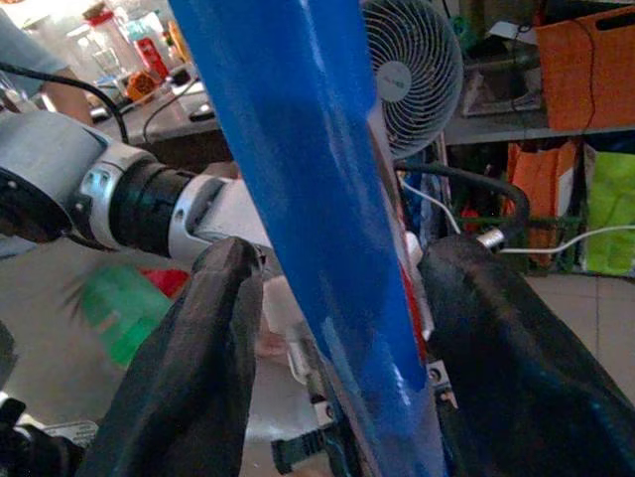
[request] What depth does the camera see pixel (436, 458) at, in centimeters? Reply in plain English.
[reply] Pixel (436, 458) is at a depth of 10.6 centimeters.
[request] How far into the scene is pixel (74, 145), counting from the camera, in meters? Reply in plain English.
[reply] Pixel (74, 145) appears at a camera distance of 0.237 meters.
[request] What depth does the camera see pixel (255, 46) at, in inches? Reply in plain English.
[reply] Pixel (255, 46) has a depth from the camera of 2.1 inches.
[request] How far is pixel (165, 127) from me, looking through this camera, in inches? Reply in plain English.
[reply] Pixel (165, 127) lies at roughly 31.9 inches from the camera.
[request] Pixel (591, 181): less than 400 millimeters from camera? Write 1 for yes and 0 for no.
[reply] 0
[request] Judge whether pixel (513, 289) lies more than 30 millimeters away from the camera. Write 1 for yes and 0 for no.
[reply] 1
